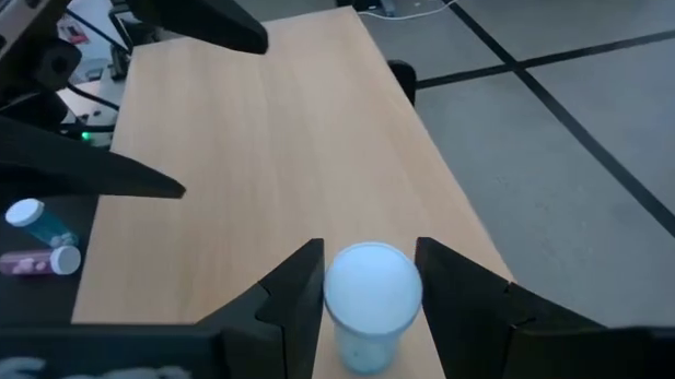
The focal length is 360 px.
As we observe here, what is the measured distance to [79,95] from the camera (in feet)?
1.522

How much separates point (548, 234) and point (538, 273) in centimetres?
17.3

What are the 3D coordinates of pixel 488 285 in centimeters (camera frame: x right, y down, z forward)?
(3.1, 2.0, 7.2)

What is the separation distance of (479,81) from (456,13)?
2.366 ft

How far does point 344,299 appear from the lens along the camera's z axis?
0.301ft

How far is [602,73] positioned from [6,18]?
7.545 ft

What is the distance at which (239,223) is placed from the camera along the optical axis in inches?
7.34

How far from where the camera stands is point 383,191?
0.633 feet

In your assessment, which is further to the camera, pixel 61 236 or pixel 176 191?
pixel 61 236

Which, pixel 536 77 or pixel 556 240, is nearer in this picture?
pixel 556 240

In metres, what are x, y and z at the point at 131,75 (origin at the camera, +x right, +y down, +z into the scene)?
(-0.164, -0.091, 0.278)

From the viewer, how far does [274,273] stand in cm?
7.8

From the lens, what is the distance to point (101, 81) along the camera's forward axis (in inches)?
19.34

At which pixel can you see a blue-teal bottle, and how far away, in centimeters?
(371, 304), 9.1 centimeters

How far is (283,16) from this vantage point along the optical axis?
2.419m

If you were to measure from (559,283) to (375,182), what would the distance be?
123.0cm

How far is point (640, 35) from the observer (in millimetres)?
1983
